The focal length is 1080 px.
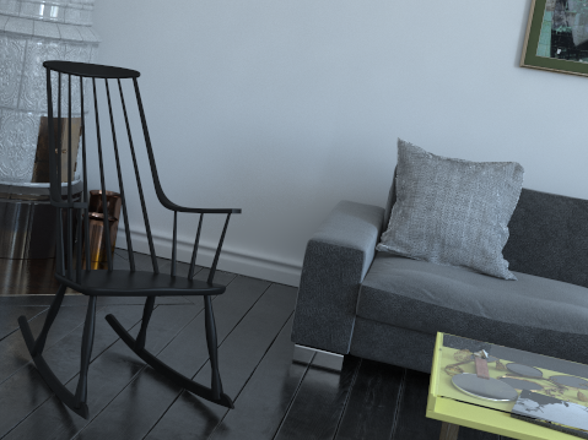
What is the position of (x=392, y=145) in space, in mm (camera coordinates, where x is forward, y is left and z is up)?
(5132, -457, 354)

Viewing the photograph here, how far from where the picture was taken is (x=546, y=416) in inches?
444

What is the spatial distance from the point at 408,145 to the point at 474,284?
69 centimetres

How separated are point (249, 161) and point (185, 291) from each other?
191 cm

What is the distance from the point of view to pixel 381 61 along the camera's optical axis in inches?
200

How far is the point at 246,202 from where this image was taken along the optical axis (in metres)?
5.29

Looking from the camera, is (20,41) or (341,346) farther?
(20,41)

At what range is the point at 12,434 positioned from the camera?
308 centimetres

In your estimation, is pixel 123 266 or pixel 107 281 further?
pixel 123 266

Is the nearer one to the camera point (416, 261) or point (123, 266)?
point (416, 261)

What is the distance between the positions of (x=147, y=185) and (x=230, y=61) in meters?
0.75

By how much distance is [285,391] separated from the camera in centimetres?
385

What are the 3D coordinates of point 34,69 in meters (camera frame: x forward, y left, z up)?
(4.70, 1.15, 0.67)

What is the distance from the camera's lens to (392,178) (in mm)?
5160

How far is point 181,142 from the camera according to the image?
529cm

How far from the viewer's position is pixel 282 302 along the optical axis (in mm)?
4994

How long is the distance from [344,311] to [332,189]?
47.7 inches

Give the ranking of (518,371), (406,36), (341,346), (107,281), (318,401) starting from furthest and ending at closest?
(518,371) > (406,36) > (341,346) > (318,401) > (107,281)

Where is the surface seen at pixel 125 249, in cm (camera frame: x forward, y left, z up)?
(541, 84, -15)

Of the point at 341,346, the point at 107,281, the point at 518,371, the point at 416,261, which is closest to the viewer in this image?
the point at 107,281

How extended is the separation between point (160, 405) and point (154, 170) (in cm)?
83

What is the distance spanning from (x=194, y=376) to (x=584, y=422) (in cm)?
815

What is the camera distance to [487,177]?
4.55 m
